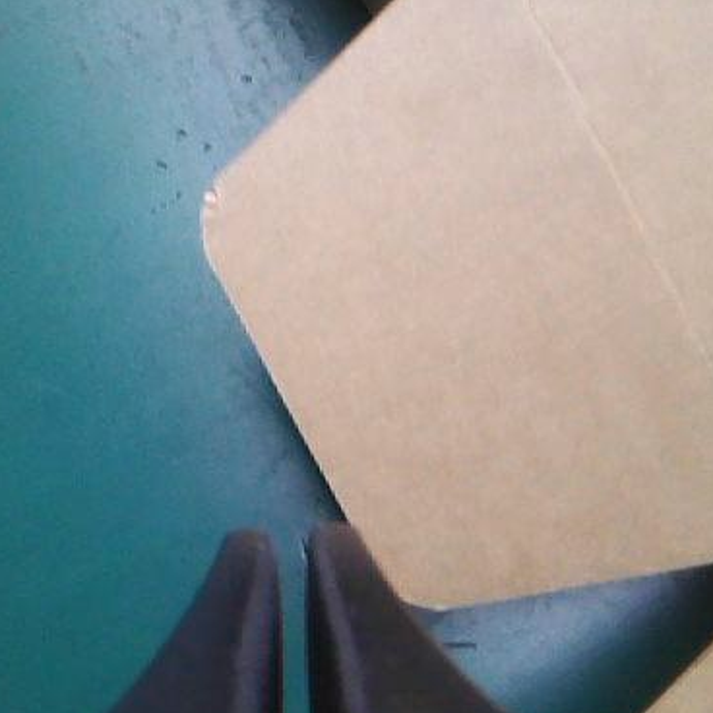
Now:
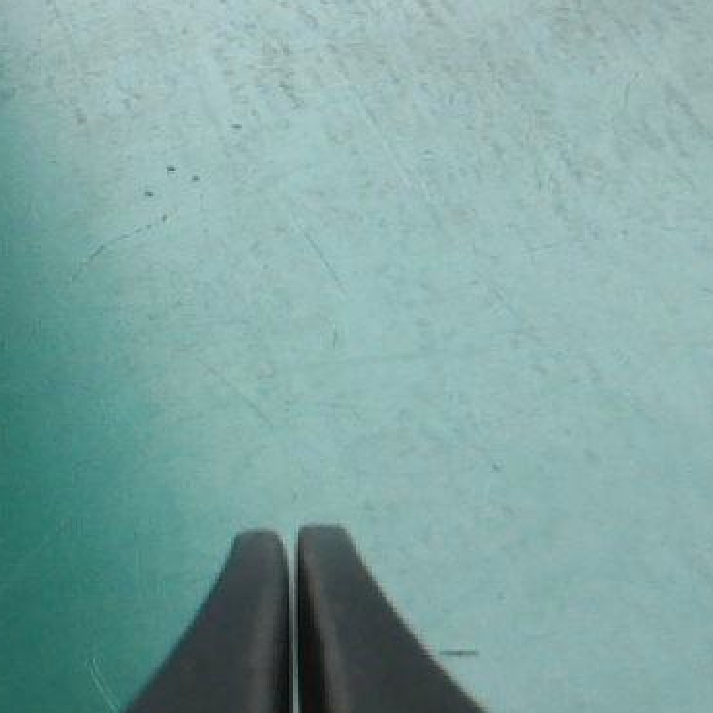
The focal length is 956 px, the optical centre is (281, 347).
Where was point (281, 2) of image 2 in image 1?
out of view
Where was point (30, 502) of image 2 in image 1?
[77, 503]
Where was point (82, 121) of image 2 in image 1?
[82, 68]
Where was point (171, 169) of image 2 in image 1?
[182, 134]
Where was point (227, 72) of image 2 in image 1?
[234, 6]
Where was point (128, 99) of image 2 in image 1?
[130, 41]
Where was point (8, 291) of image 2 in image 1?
[30, 278]
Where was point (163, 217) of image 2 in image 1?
[178, 194]
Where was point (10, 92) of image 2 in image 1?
[0, 25]
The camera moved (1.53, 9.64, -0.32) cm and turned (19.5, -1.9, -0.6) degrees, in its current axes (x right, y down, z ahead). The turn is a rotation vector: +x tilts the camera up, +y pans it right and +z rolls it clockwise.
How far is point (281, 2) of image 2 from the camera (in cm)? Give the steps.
In image 1: out of view, so can't triangulate
Depth by eye ≈ 35.3 cm
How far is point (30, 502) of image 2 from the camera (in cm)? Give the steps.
In image 1: (77, 503)
Lens distortion: small
With the camera's turn undone = (77, 503) rotated by (-19.5, 1.9, 0.6) degrees = (83, 867)
Parallax in y = 867 - 502 = 365 px
Pixels from centre = 867 - 347 = 520 px
Depth = (focal length × move down - pixels from centre × move ahead) / parallax = (956 × 9.64 - 520 × (-0.32)) / 365 = (9215.84 - (-166.4)) / 365 = 9382.24 / 365 = 25.7 cm
